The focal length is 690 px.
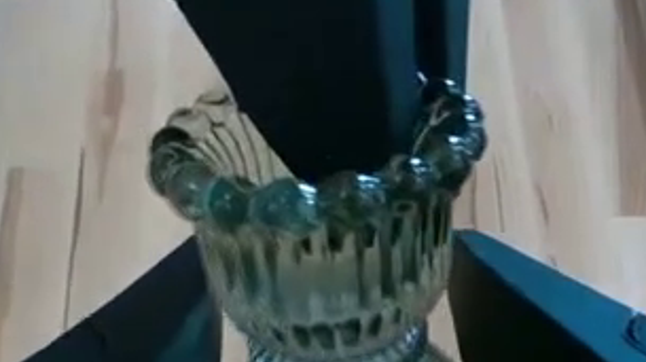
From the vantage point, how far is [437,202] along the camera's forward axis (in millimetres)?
86

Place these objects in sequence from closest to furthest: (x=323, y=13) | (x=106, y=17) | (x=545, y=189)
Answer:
(x=323, y=13), (x=545, y=189), (x=106, y=17)

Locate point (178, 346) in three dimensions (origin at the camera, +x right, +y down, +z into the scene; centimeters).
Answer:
(-1.5, 1.7, 7.2)

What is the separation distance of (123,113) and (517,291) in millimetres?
368

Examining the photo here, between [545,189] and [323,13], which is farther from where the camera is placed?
[545,189]

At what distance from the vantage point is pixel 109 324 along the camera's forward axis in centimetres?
7.2

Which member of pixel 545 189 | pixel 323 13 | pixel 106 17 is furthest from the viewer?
pixel 106 17

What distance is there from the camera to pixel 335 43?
74mm

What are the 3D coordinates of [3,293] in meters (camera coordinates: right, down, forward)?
(-0.180, 0.063, 0.378)

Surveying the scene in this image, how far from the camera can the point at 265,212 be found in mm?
82

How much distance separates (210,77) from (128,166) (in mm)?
76

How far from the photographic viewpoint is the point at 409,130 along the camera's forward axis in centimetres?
8.3

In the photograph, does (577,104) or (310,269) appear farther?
(577,104)

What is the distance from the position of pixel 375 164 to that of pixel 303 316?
0.02m

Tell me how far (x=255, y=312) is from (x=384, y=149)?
0.03 m

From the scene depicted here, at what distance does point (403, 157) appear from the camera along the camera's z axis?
0.08 metres

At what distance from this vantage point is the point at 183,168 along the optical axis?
89 millimetres

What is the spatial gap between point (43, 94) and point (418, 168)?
390 mm

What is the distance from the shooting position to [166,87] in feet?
1.39

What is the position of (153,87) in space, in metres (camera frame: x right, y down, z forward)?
(-0.107, -0.059, 0.423)

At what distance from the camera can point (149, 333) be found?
0.07 meters

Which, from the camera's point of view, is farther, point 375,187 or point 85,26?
point 85,26
